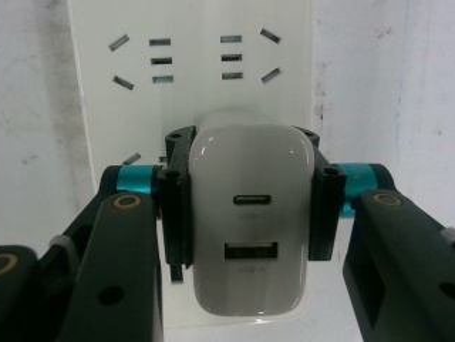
Out of the white USB charger at pixel x=250, y=214 and the strip at pixel x=194, y=64, which is closer in? Return JSON. Answer: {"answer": "white USB charger"}
Width across the white USB charger at pixel x=250, y=214, please. Report lengths in centimetres. Return JSON. Answer: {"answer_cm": 3.2}
